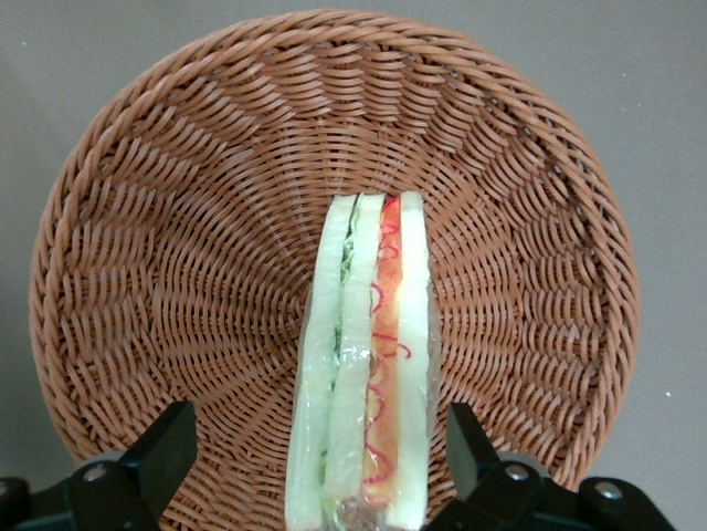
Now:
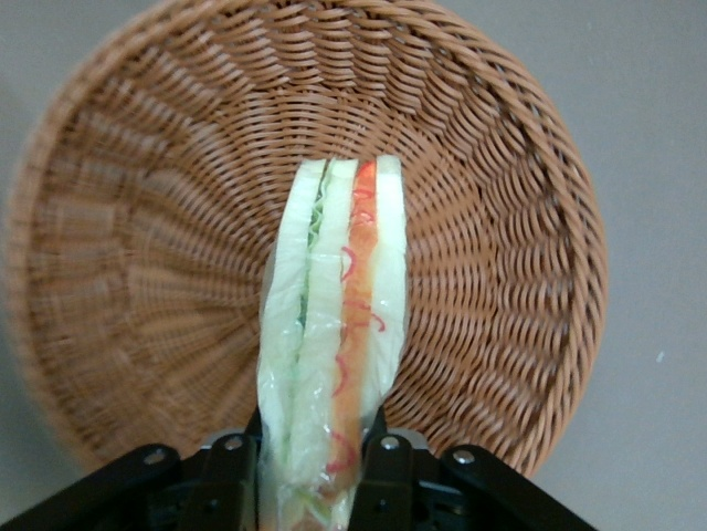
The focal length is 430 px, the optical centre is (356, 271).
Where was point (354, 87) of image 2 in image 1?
[395, 123]
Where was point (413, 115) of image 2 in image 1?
[452, 154]
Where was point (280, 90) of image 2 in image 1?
[320, 120]
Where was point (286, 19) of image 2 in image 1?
[339, 57]
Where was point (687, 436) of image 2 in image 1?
[689, 468]
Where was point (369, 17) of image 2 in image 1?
[424, 62]
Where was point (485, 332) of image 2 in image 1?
[509, 365]
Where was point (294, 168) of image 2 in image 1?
[330, 201]
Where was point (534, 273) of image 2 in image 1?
[563, 317]
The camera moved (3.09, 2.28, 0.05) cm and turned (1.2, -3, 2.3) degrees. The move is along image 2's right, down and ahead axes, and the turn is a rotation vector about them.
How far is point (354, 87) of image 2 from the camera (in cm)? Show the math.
In image 1: (395, 123)
Lens distortion: small
Without the rotation = (395, 123) rotated by (-1.2, 3, -2.3) degrees = (412, 130)
Disparity in x = 412 - 354 = 58 px
Pixels from centre = 412 - 356 = 56 px
Depth = (focal length * move right - pixels from centre * move ahead) / disparity = (430 * 3.09 - 56 * 0.05) / 58 = (1328.7 - 2.8) / 58 = 1325.9 / 58 = 22.9 cm
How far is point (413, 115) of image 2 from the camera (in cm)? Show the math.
In image 1: (452, 154)
Lens distortion: small
Without the rotation = (452, 154) rotated by (-1.2, 3, -2.3) degrees = (471, 158)
Disparity in x = 471 - 413 = 58 px
Pixels from centre = 471 - 356 = 115 px
Depth = (focal length * move right - pixels from centre * move ahead) / disparity = (430 * 3.09 - 115 * 0.05) / 58 = (1328.7 - 5.75) / 58 = 1322.95 / 58 = 22.8 cm
